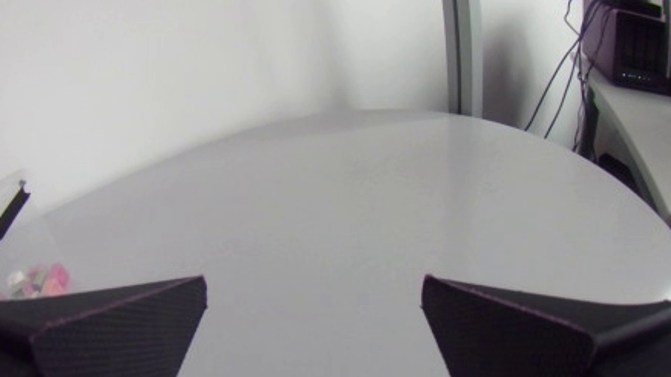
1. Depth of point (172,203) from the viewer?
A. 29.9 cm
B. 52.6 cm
B
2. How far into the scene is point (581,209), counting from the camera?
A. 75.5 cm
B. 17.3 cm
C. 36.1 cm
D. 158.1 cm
C
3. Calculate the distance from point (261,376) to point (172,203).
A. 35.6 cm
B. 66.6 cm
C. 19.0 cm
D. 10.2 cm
A
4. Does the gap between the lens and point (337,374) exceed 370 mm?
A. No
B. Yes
A
